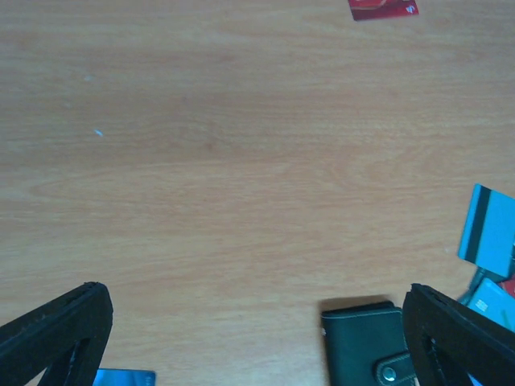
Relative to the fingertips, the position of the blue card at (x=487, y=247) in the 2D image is higher.
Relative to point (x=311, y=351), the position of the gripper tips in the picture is higher.
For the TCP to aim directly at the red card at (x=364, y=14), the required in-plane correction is 0.123 m right and 0.099 m up.
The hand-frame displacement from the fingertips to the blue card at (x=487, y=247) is 0.237 m right, 0.122 m down and 0.198 m forward.
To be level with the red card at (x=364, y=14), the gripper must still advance 0.355 m.
